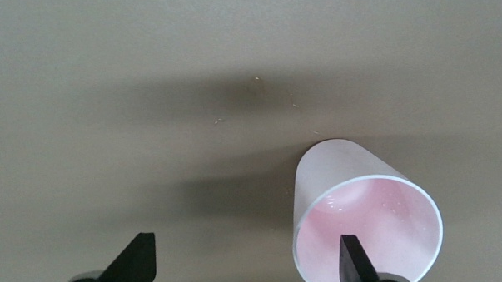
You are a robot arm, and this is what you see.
the pink cup at (365, 230) distance from fingertips ... 9 centimeters
